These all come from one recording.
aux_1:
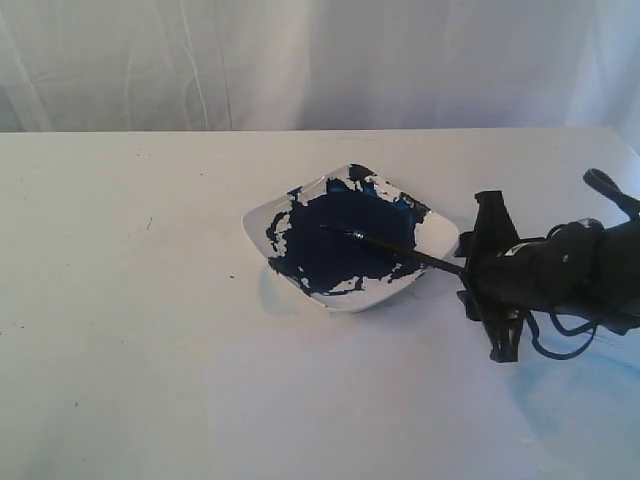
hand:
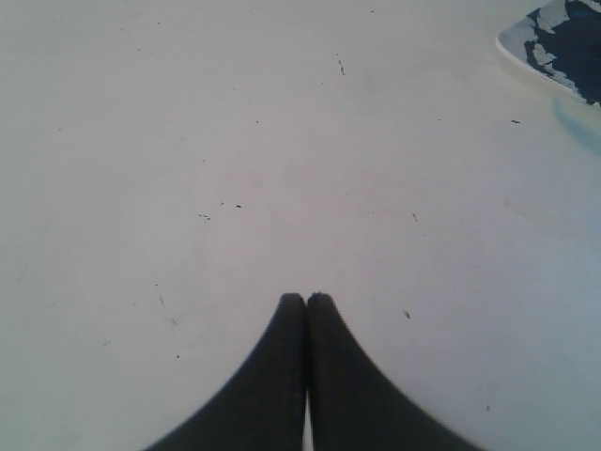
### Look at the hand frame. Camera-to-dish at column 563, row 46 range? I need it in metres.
0.459 meters

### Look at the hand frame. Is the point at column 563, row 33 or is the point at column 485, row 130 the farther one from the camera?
the point at column 563, row 33

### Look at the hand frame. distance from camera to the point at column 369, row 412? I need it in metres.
0.068 meters

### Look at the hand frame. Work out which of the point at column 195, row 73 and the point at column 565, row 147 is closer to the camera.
the point at column 565, row 147

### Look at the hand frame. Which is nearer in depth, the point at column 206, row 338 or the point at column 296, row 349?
the point at column 296, row 349

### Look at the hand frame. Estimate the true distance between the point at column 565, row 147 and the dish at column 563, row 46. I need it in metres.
0.155 meters

